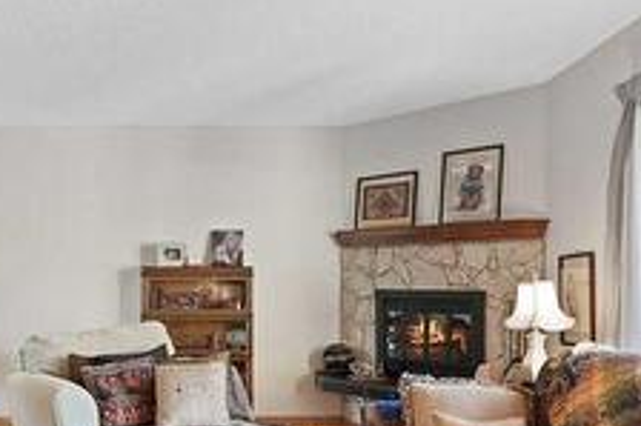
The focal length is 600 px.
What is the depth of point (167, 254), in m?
4.848
